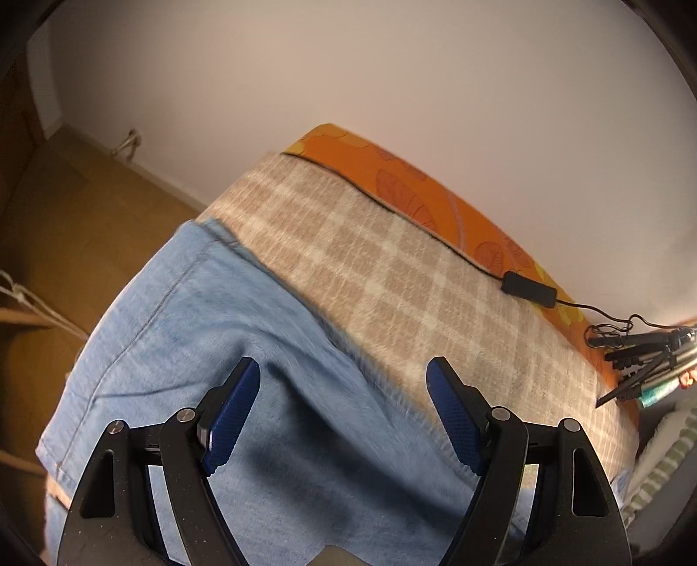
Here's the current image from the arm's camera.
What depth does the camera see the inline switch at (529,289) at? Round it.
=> The inline switch at (529,289) sits about 8 inches away.
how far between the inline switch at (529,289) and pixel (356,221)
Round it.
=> Just about 7 inches.
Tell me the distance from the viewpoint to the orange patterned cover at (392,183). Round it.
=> I'd say 9 inches.
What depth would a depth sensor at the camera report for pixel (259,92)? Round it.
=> About 10 inches.
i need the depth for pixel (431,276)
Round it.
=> Around 8 inches.
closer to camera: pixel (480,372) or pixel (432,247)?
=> That's pixel (480,372).
